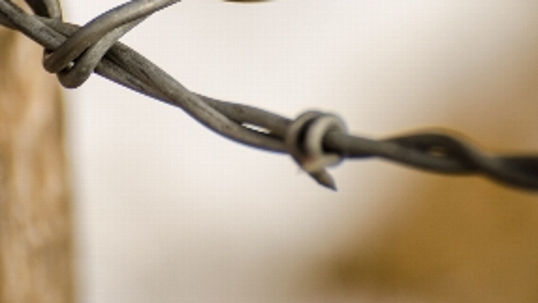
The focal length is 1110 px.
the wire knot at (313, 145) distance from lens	10.6 inches
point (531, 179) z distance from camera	10.4 inches
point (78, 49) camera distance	10.7 inches
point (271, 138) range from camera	11.0 inches
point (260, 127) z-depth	11.1 inches
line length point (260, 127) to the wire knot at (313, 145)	0.7 inches
